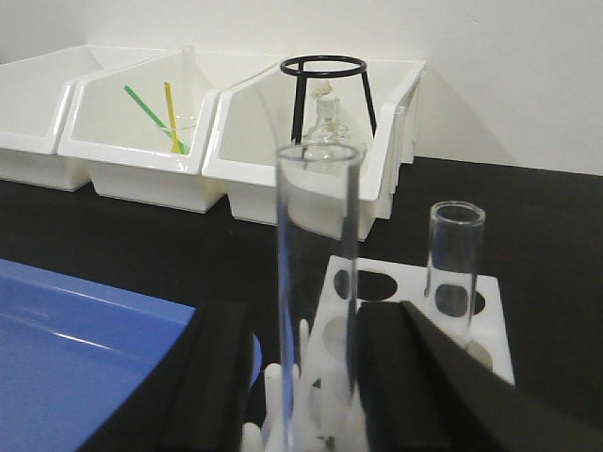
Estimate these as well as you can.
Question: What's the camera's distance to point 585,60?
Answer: Somewhere near 18.4 inches.

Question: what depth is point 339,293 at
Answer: Estimated at 4.2 inches.

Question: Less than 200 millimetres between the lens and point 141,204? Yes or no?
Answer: No

